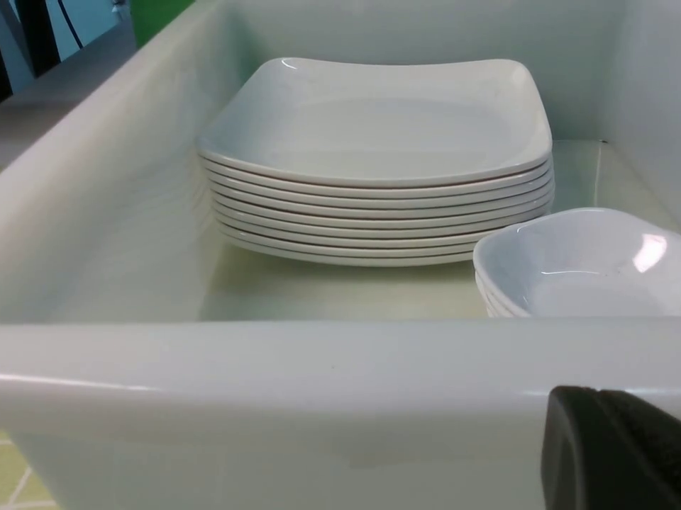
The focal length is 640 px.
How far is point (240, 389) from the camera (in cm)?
13.6
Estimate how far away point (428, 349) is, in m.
0.144
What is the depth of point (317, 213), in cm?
38.8
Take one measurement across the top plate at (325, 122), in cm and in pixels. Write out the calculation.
True span ≈ 23.2 cm
Opposite edges: (214, 122), (548, 124)
Span in the image = √((548 - 214)² + (124 - 122)²) = 334 px
